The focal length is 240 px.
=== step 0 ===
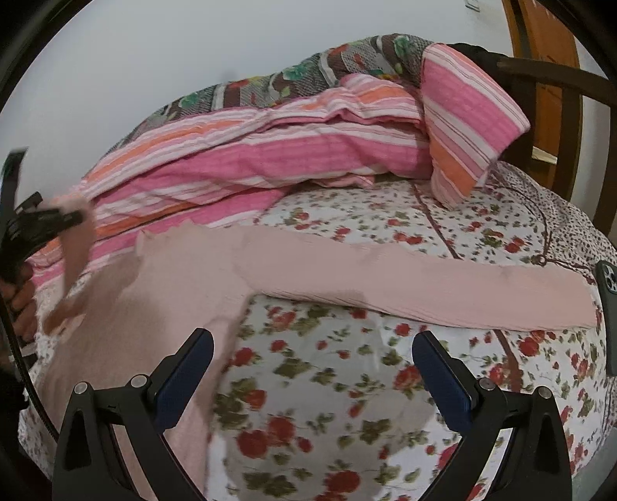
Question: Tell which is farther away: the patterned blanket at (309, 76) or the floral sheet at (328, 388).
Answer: The patterned blanket, I'd say.

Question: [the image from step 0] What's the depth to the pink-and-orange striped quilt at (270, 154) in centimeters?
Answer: Maybe 39.4 cm.

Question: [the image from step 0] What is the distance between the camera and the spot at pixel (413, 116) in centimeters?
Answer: It's about 35.6 cm away.

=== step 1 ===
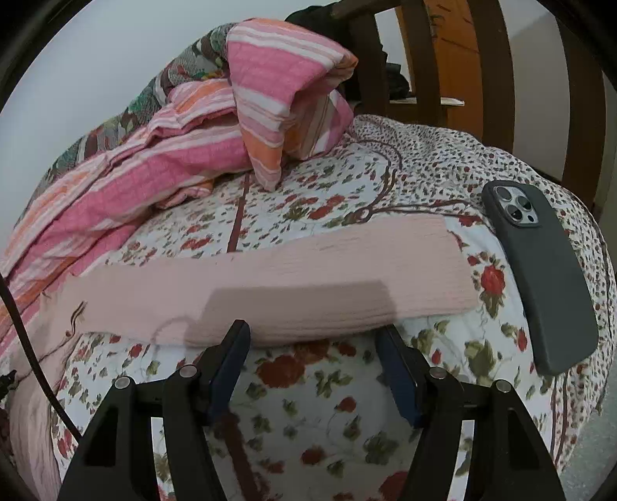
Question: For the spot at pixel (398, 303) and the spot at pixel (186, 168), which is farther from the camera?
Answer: The spot at pixel (186, 168) is farther.

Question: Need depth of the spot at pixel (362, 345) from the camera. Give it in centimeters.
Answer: About 10.7 cm from the camera.

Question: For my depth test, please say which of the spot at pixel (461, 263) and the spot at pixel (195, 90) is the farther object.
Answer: It's the spot at pixel (195, 90).

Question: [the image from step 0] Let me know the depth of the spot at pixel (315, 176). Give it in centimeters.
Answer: 41.4 cm.

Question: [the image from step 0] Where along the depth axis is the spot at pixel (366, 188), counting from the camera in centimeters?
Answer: 43.7 cm.

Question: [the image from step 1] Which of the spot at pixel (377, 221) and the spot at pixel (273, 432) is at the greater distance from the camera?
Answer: The more distant is the spot at pixel (377, 221).

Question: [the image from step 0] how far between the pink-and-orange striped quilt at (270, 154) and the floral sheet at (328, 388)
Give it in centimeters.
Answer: Somewhere around 37.2 cm.

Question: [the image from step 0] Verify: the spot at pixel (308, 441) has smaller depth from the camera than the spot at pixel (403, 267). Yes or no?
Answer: Yes

